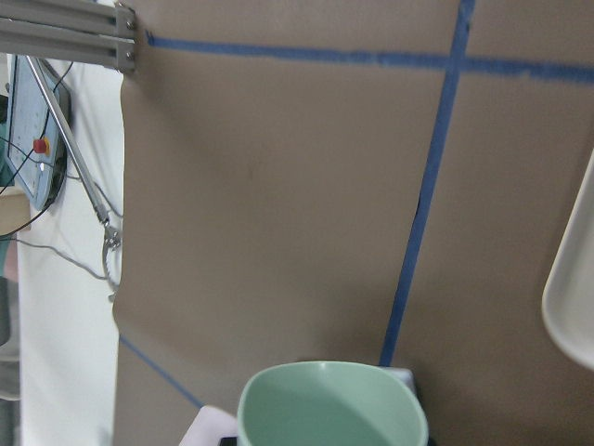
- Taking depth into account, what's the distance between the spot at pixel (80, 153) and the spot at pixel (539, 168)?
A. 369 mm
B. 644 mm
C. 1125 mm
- B.
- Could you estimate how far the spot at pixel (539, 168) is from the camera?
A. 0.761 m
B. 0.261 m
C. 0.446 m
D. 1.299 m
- B.
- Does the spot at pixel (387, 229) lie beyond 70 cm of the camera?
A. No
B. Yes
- A.
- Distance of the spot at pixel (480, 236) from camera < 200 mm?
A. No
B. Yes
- A.
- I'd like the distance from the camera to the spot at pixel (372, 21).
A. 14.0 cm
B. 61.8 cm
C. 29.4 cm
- C.
